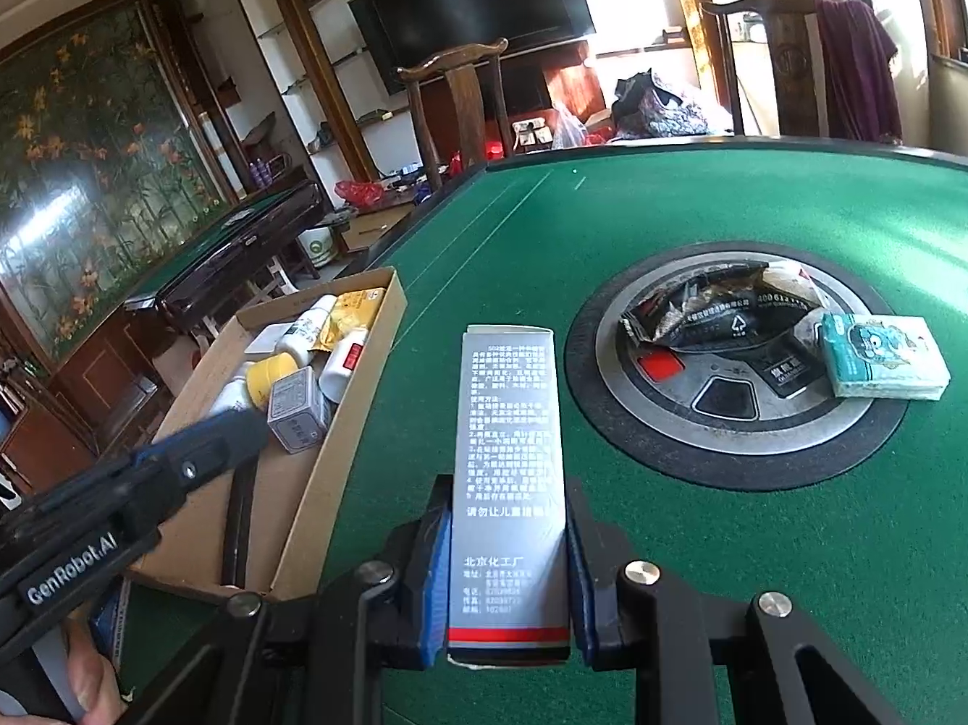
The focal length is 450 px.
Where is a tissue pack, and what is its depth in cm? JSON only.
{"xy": [882, 357], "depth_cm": 17.5}
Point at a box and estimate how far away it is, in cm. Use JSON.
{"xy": [339, 461], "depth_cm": 25.6}
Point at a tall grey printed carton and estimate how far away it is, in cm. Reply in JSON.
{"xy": [510, 433], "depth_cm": 11.3}
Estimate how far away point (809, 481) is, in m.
0.169
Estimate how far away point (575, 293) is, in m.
0.341
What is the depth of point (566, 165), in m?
0.605
